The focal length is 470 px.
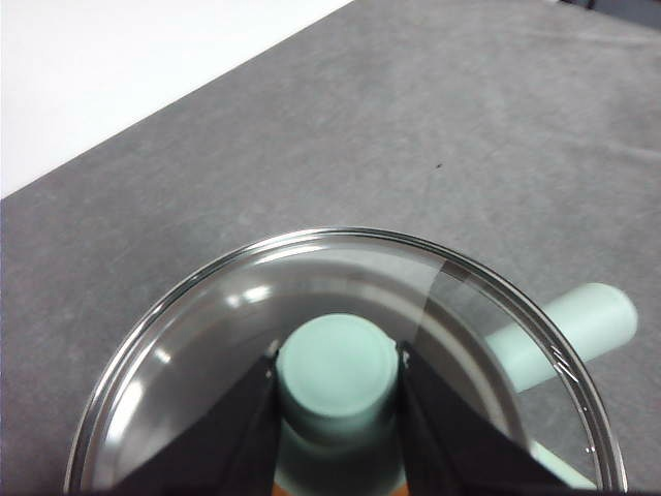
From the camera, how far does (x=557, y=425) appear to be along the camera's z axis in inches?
11.59

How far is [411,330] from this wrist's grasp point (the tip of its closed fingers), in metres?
0.053

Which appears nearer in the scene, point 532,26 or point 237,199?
point 237,199

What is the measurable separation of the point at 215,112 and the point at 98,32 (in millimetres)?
127

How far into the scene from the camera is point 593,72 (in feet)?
1.740

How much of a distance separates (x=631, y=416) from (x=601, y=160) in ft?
0.805

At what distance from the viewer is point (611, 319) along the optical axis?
221 millimetres

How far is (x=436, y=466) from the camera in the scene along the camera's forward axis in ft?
0.255

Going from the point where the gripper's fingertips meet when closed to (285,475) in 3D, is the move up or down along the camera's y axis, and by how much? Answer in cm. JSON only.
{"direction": "down", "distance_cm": 2.5}

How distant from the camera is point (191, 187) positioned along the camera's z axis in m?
0.441

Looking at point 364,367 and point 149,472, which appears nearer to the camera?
point 149,472

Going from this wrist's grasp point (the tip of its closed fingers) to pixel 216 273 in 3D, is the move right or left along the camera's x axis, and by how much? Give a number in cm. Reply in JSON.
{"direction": "left", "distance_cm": 4.8}

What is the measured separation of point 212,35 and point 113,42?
0.368 feet

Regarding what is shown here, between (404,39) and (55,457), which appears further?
(404,39)

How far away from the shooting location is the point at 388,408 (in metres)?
0.105

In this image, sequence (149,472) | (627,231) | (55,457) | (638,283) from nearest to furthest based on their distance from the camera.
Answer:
(149,472), (55,457), (638,283), (627,231)

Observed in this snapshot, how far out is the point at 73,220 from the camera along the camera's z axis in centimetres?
42.1

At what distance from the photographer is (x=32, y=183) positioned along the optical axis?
1.493ft

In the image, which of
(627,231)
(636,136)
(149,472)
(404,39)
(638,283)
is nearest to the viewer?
(149,472)

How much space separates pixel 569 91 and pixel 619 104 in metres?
0.051

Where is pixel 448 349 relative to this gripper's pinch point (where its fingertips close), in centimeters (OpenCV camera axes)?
(3.8, 0.6, 4.2)

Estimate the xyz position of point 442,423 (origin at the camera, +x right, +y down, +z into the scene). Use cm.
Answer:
(1.8, 3.1, 8.2)

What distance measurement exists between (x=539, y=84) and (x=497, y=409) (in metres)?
0.468

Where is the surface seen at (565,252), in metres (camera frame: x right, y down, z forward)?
(0.183, 0.003, 0.380)

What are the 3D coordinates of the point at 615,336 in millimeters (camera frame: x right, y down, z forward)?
(129, 41, 221)

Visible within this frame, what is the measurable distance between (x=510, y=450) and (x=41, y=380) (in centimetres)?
35.1

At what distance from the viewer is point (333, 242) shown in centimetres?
18.6
